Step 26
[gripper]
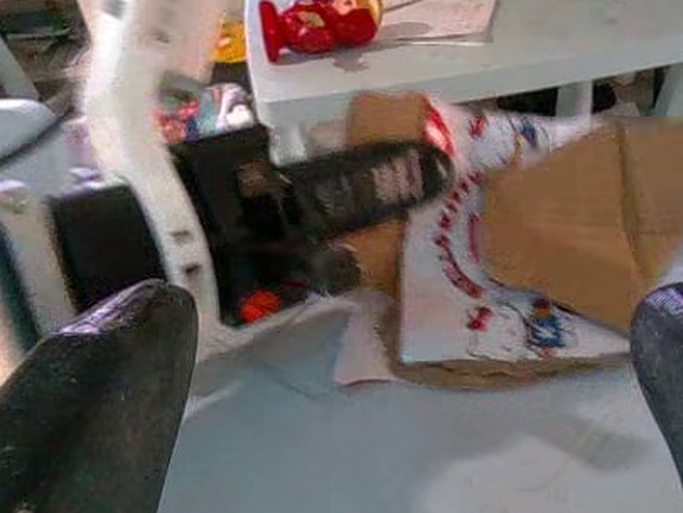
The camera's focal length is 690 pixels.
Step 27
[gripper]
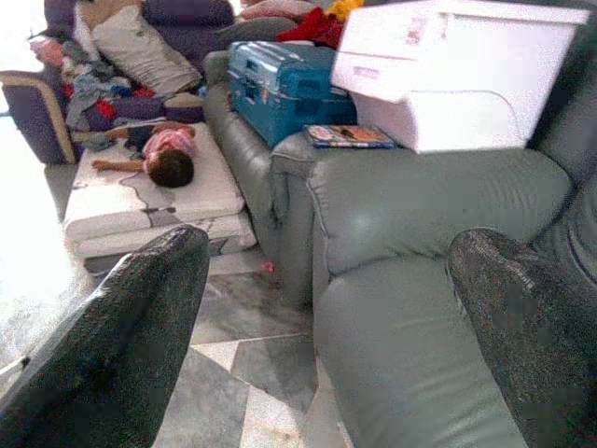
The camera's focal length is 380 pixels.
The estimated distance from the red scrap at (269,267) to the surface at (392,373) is 76.5 centimetres.
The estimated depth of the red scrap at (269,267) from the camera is 122.9 centimetres.
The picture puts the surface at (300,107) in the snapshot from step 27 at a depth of 94.4 centimetres.
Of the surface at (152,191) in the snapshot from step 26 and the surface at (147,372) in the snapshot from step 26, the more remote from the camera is the surface at (152,191) in the snapshot from step 26.
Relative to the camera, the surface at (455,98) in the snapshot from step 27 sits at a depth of 71.8 centimetres.
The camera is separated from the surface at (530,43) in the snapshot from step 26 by 89.8 centimetres.
